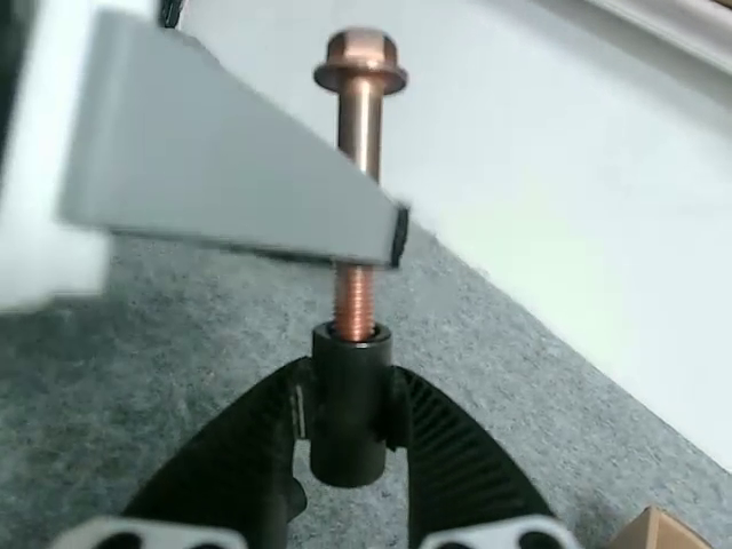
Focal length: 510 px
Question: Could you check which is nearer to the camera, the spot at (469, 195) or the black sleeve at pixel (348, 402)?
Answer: The black sleeve at pixel (348, 402).

